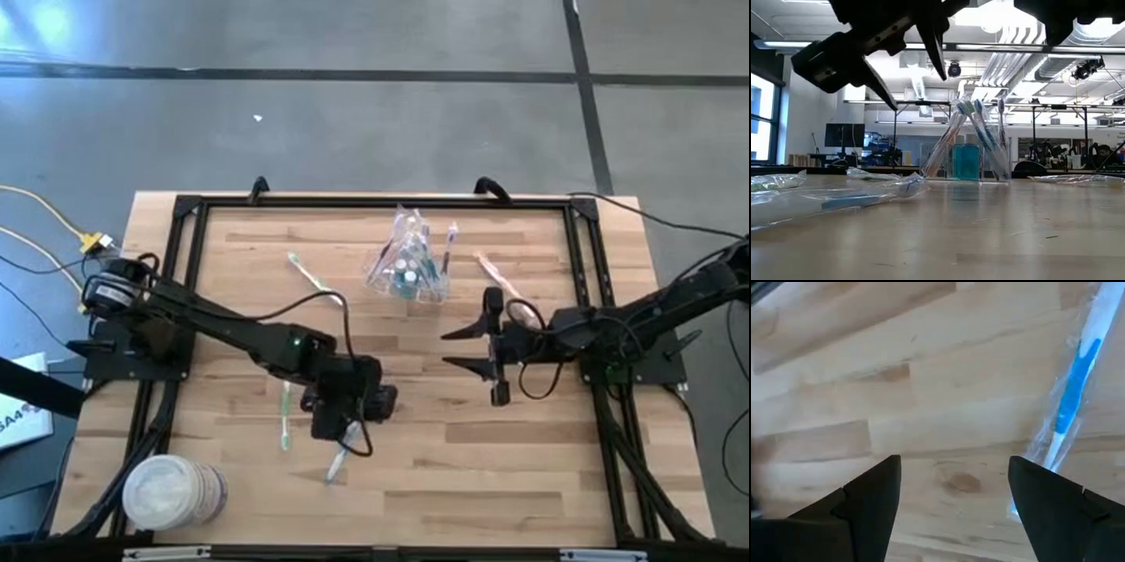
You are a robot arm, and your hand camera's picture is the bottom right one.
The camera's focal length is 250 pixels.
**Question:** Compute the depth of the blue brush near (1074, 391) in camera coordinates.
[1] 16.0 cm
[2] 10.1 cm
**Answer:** 1

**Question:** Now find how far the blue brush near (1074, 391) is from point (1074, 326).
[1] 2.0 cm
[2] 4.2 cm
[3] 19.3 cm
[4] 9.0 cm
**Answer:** 2

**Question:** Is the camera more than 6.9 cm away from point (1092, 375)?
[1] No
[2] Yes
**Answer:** 2

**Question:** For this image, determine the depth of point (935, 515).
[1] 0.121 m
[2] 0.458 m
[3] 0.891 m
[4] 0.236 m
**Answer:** 4

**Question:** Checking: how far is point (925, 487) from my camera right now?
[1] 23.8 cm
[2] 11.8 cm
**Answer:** 1

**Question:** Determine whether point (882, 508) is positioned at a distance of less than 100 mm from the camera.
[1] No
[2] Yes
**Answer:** 2

